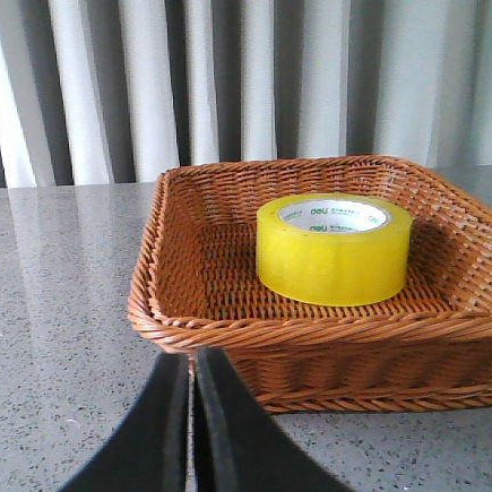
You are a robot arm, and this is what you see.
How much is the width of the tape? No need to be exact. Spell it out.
One hundred eight millimetres

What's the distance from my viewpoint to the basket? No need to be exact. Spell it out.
Two hundred fifty-one millimetres

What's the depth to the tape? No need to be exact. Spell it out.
Three hundred seventy-one millimetres

